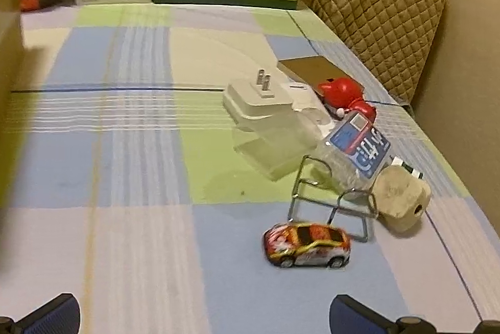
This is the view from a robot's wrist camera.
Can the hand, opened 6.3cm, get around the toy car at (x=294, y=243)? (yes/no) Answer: yes
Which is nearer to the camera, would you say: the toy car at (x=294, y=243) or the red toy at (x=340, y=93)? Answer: the toy car
